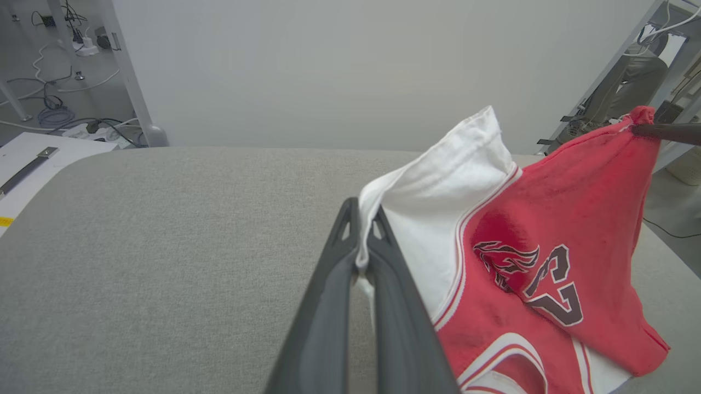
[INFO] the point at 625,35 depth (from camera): 649 mm.
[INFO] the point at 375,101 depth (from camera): 689 mm.
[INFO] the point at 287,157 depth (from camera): 467 mm.
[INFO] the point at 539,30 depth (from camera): 615 mm.
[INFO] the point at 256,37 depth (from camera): 542 mm.
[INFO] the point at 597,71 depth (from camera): 718 mm.
